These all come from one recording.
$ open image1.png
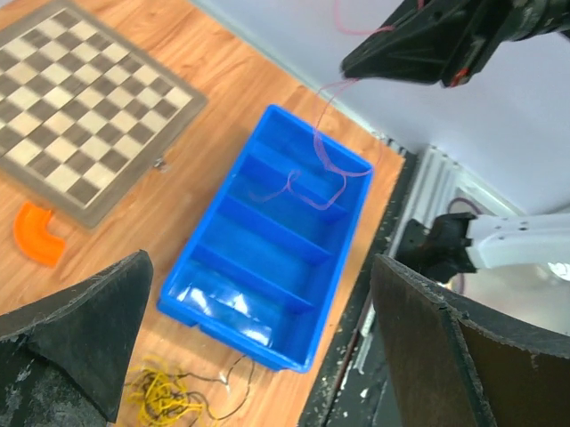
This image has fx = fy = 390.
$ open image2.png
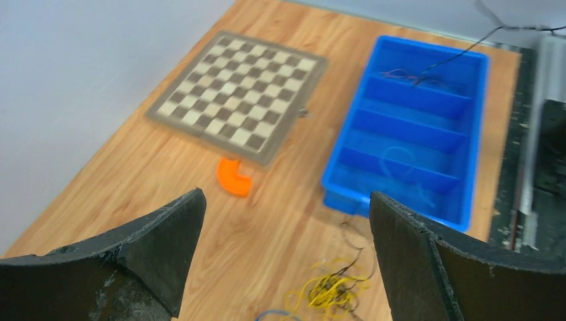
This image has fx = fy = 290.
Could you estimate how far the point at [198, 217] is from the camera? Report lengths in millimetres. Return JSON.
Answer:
{"value_mm": 138}
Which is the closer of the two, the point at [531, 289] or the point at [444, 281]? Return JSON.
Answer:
{"value": "point at [531, 289]"}
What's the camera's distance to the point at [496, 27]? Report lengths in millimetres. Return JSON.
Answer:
{"value_mm": 676}
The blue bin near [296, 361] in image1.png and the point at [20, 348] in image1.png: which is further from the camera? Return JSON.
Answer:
{"value": "blue bin near [296, 361] in image1.png"}
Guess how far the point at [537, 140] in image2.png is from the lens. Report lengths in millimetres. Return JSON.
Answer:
{"value_mm": 505}
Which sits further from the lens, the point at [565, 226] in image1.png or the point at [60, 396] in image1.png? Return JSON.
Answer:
{"value": "point at [565, 226] in image1.png"}
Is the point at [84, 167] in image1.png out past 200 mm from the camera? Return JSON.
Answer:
{"value": true}
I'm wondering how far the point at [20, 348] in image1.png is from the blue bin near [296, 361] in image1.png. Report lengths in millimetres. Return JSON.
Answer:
{"value_mm": 444}
